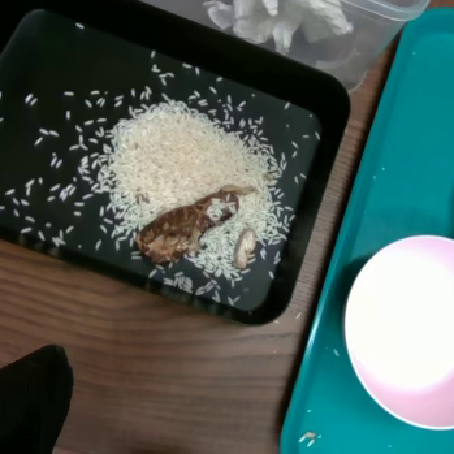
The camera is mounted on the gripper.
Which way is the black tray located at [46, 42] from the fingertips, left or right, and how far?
Left 17.3 centimeters.
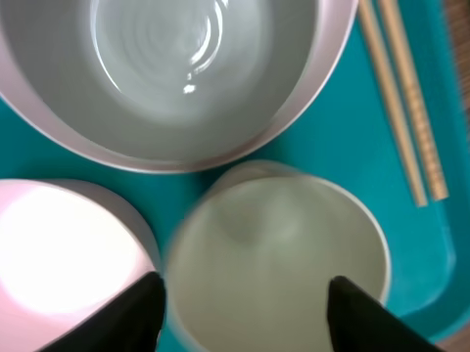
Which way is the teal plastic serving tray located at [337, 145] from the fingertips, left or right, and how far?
Right 5.2 centimeters.
